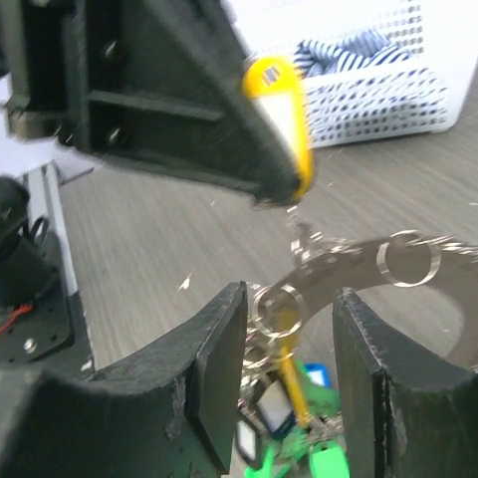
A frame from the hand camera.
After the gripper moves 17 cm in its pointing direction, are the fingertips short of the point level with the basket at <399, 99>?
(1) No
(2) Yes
2
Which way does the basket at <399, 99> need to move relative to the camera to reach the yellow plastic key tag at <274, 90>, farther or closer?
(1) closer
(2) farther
1
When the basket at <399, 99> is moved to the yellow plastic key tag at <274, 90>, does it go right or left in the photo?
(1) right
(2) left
2
